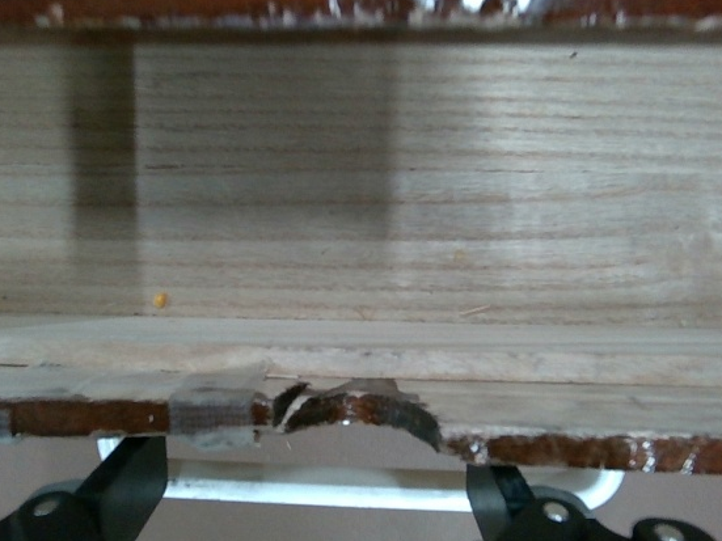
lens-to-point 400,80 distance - 181mm
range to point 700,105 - 178mm
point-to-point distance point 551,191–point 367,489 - 128mm
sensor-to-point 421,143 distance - 183mm
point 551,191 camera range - 183mm
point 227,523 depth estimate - 317mm
